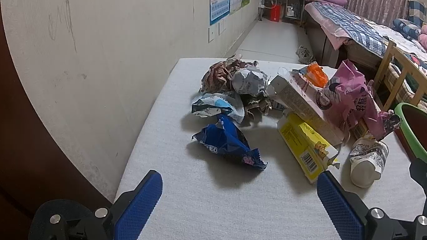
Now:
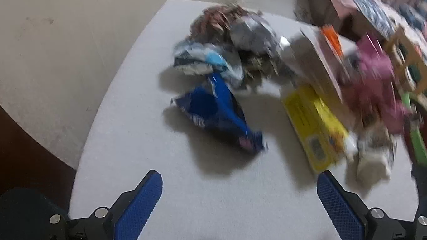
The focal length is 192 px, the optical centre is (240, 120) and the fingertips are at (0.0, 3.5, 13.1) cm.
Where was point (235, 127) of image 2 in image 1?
[239, 149]
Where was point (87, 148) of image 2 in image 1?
[125, 176]
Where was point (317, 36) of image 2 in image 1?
[292, 73]
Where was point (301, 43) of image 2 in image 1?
[279, 82]
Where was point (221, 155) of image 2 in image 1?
[232, 173]
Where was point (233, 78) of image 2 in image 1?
[237, 116]
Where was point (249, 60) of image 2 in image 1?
[249, 102]
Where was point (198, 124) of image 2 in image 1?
[212, 151]
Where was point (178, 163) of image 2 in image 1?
[198, 181]
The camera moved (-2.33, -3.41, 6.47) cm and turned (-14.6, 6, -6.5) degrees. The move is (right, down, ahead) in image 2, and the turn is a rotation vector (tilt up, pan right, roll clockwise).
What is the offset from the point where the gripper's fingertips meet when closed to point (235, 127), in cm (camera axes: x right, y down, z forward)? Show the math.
In image 1: (239, 149)
Lens distortion: small
Without the rotation = (239, 149) rotated by (14.6, -6, 6.5) degrees = (218, 98)
Shift in y = 98 - 127 = -29 px
Pixels from centre = 98 - 120 = -22 px
Depth = (focal length × move down - pixels from centre × move ahead) / shift = (192 × (-3.41) - (-22) × 6.47) / (-29) = (-654.72 - (-142.34)) / (-29) = -512.38 / (-29) = 17.7 cm
Right of the camera = (x - centre x) × depth / focal length = (235 - 240) × 17.7 / 192 = -0.5 cm
Down from the camera = (y - centre y) × depth / focal length = (127 - 120) × 17.7 / 192 = 0.6 cm
From the fingertips = (right, down, depth) - fingertips = (-0.5, 0.6, 17.7) - (0.0, 3.5, 13.1) = (-0.5, -2.9, 4.6) cm
Between the fingers? no
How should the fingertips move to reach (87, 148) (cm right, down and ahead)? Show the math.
In image 1: (125, 176)
Lens distortion: noticeable, but triangulation still works here
Without the rotation = (125, 176) rotated by (14.6, -6, 6.5) degrees = (97, 113)
Shift in y = 113 - 148 = -35 px
Pixels from centre = 113 - 120 = -7 px
Depth = (focal length × move down - pixels from centre × move ahead) / shift = (192 × (-3.41) - (-7) × 6.47) / (-35) = (-654.72 - (-45.29)) / (-35) = -609.43 / (-35) = 17.4 cm
Right of the camera ≈ -18.4 cm
Down from the camera ≈ 3.4 cm
From the fingertips = (right, down, depth) - fingertips = (-18.4, 3.4, 17.4) - (0.0, 3.5, 13.1) = (-18.4, -0.1, 4.3) cm
Between the fingers? no
